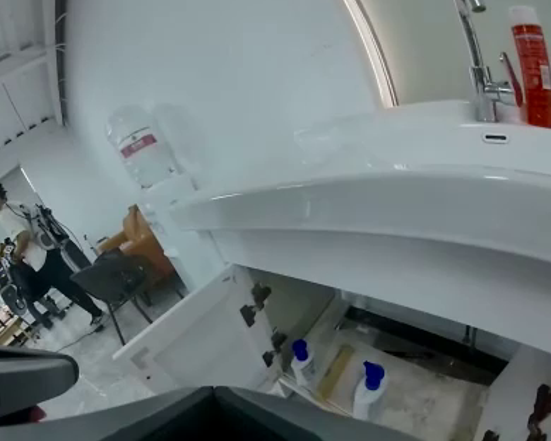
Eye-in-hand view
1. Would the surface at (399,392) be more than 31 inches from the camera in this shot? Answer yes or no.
No
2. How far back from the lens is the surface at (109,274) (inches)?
39.1 inches
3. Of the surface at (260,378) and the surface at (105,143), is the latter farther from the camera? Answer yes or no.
Yes
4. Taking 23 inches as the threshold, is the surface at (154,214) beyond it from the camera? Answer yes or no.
Yes
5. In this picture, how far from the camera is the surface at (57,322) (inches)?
69.9 inches
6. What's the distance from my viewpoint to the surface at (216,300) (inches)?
15.1 inches
